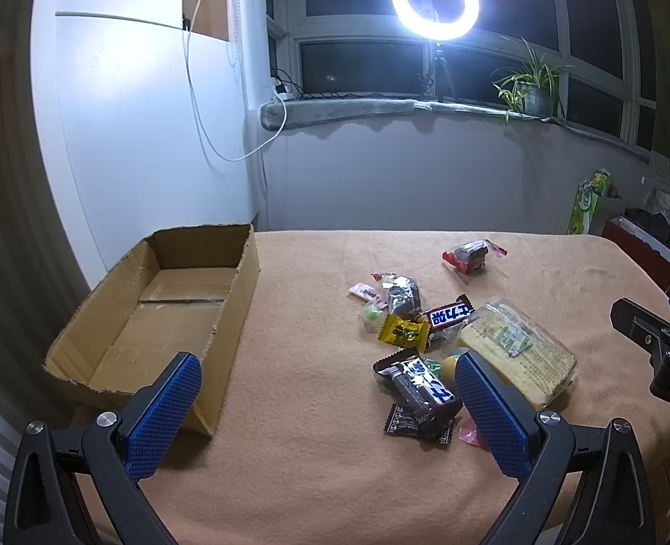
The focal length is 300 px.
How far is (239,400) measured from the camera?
229 millimetres

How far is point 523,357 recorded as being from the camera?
0.696 ft

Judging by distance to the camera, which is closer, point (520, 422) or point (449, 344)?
point (520, 422)

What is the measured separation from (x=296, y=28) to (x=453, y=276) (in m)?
1.485

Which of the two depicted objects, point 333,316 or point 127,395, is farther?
point 333,316

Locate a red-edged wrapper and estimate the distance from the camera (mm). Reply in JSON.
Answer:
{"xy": [472, 254], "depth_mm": 354}

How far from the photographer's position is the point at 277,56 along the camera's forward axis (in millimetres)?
1186

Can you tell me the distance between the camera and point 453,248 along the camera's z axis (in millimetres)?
426

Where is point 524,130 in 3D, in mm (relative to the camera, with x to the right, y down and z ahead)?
(584, -428, 715)

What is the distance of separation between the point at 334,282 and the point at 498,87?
0.755m

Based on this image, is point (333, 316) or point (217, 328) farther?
point (333, 316)

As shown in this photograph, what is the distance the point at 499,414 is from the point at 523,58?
73.62 inches

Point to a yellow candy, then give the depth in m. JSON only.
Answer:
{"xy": [403, 333], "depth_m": 0.276}

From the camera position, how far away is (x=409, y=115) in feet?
2.407

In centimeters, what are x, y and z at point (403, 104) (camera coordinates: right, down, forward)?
(18.7, -45.5, 71.4)

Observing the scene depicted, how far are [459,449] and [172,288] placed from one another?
14.63 inches

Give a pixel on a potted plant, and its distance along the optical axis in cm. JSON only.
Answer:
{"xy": [533, 83], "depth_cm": 61.7}

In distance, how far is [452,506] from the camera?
14.6cm

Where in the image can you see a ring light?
(435, 2)

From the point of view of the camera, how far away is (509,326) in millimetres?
242

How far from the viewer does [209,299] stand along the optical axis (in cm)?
34.1
